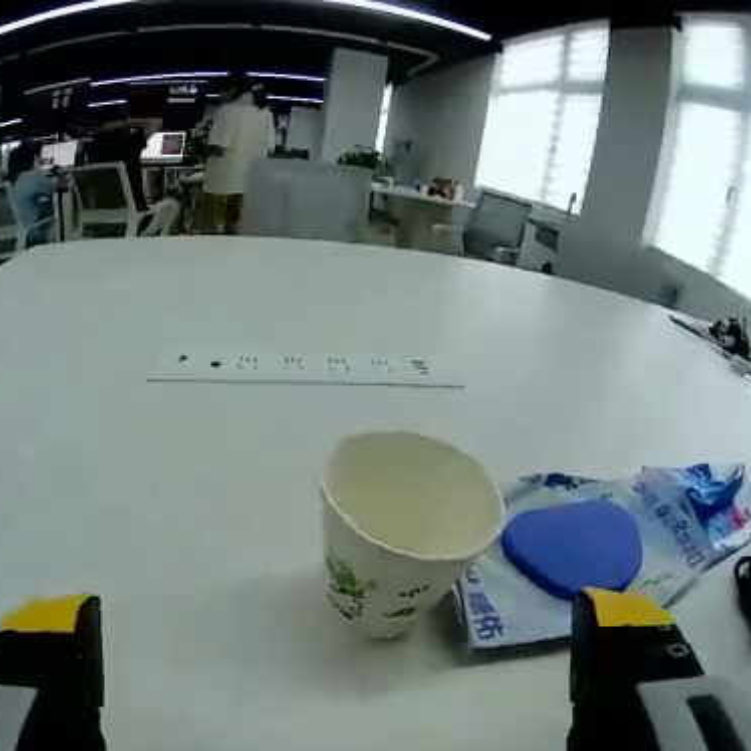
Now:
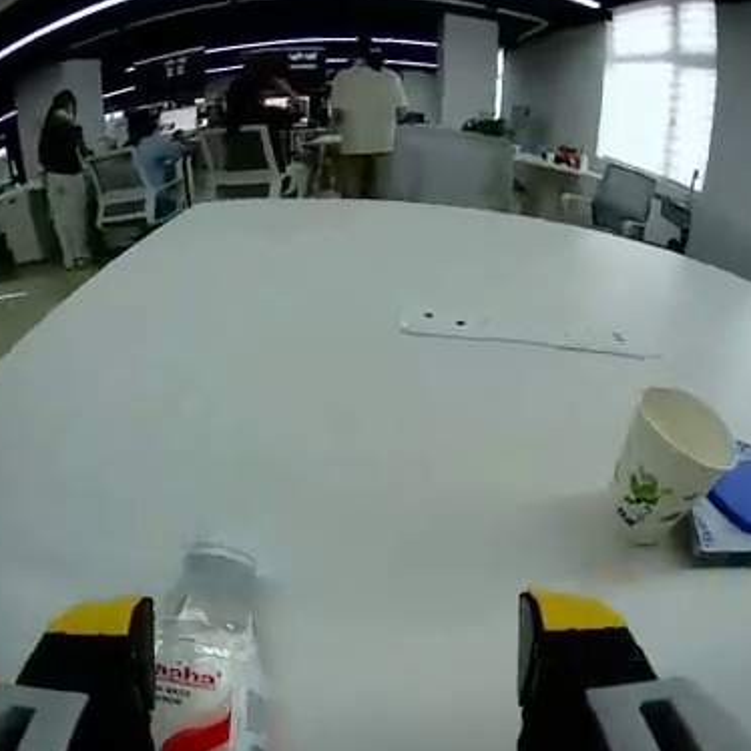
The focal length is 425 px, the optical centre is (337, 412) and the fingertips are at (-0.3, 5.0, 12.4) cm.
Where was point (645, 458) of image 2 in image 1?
[335, 543]
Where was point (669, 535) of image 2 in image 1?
[429, 624]
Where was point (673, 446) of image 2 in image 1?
[356, 525]
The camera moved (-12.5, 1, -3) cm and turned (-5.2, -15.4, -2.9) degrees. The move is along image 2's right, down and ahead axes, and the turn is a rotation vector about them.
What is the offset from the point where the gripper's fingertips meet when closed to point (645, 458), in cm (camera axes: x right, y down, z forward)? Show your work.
Same point in image 1: (335, 543)
Lens distortion: too large to triangulate
Depth ≈ 18.0 cm
Right of the camera ≈ 16.2 cm
Down from the camera ≈ 2.4 cm
From the fingertips = (right, down, depth) - fingertips = (16.2, 2.4, 18.0) - (-0.3, 5.0, 12.4) = (16.5, -2.6, 5.6) cm
Would the fingertips close on that exact spot? no
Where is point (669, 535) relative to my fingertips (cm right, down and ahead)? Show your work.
Same point in image 1: (429, 624)
Lens distortion: too large to triangulate
Depth ≈ 21.0 cm
Right of the camera ≈ 22.1 cm
Down from the camera ≈ 8.2 cm
From the fingertips = (right, down, depth) - fingertips = (22.1, 8.2, 21.0) - (-0.3, 5.0, 12.4) = (22.4, 3.2, 8.6) cm
Would the fingertips close on that exact spot? no
